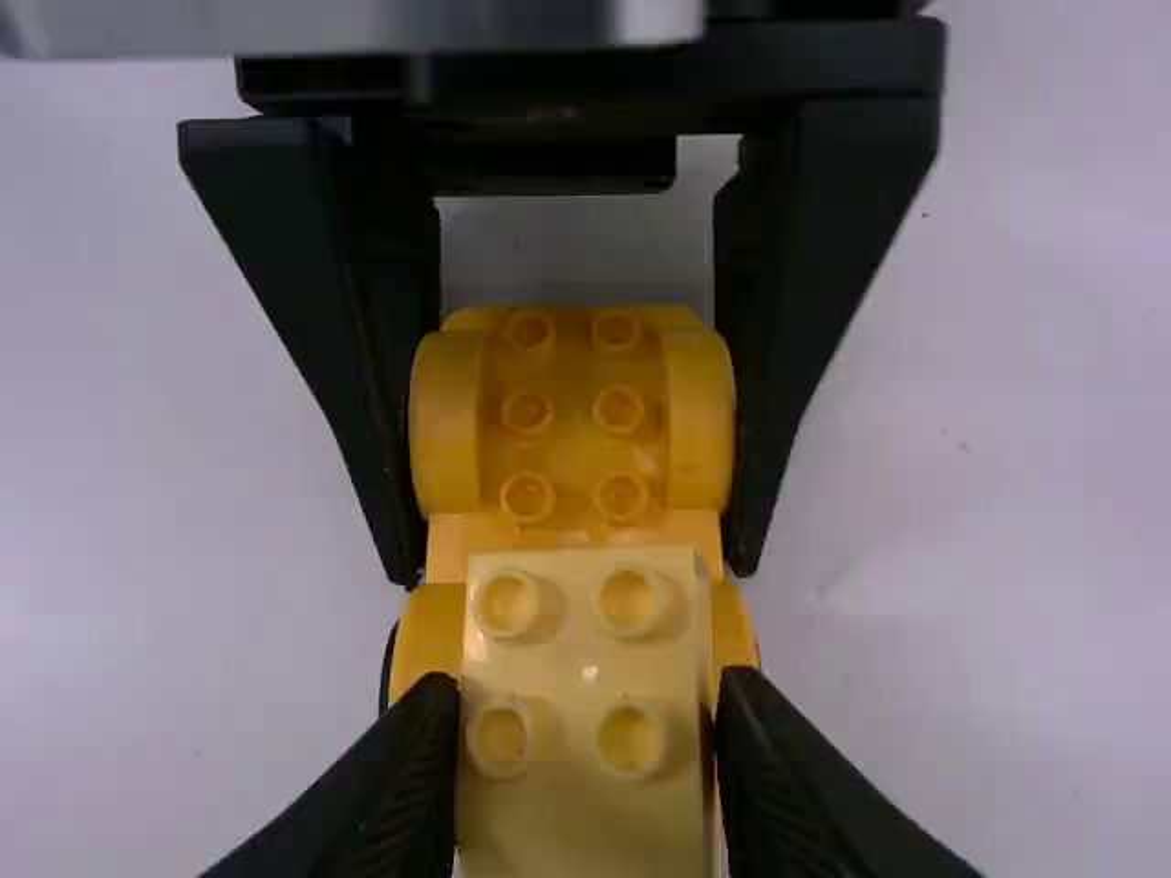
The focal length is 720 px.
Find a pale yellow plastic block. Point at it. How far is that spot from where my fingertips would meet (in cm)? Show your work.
Where the fingertips would meet: pixel (593, 710), depth ≈ 9.5 cm
Pale yellow plastic block: pixel (582, 781), depth ≈ 9.1 cm
Ahead = object depth − fingertip depth = 9.1 − 9.5 = -0.4 cm
Right of the fingertips ≈ -0.1 cm
Down from the fingertips ≈ 0.8 cm
Straight-line distance = √(ahead² + right² + down²) = √((-0.4)² + (-0.1)² + 0.8²) = 0.9 cm
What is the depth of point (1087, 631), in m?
0.139
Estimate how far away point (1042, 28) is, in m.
0.194
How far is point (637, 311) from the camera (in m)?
0.129
